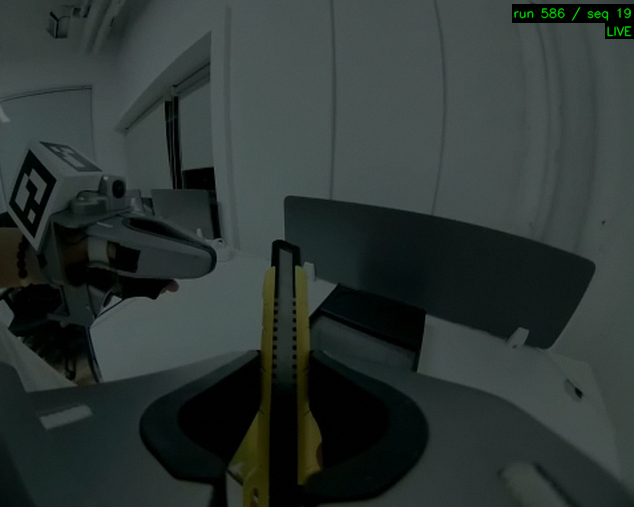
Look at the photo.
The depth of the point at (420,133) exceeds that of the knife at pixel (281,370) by 35.2 cm.
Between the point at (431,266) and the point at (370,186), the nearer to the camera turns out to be the point at (431,266).
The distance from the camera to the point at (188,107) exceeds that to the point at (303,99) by 47.2 cm.
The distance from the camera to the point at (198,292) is 52.9 cm.
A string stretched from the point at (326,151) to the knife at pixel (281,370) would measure 61.9 cm.
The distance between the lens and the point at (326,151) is 58.9 cm.
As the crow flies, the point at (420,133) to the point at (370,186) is 19.9 cm.
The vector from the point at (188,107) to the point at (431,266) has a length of 164.0 cm.
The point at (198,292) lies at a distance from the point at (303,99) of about 69.0 cm.
